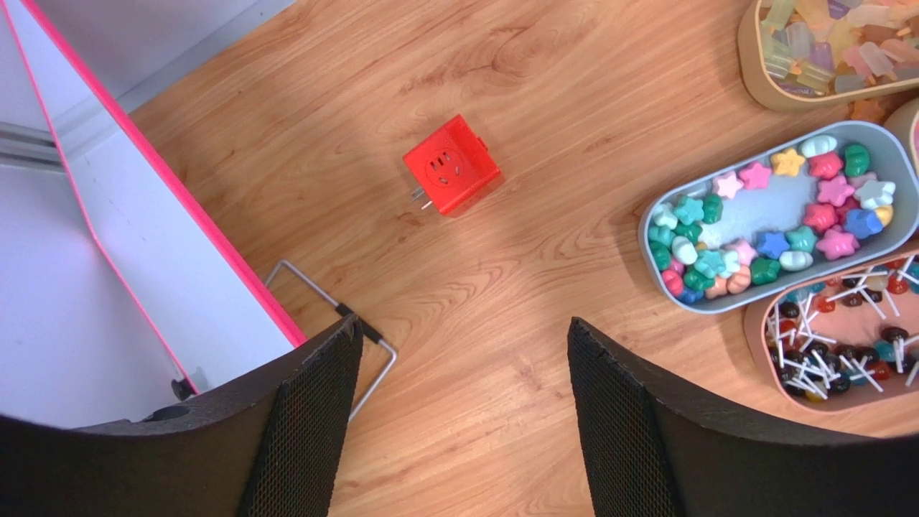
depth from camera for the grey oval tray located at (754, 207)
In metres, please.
Approx. 0.383 metres

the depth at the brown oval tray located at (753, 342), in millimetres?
Approx. 378 millimetres

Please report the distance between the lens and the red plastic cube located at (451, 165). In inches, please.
Approx. 14.6 inches

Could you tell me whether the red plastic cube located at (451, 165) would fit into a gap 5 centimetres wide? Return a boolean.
False

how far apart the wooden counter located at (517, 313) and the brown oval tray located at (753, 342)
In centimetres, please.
Approx. 19.6 centimetres

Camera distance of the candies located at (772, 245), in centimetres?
Approx. 36.7 centimetres

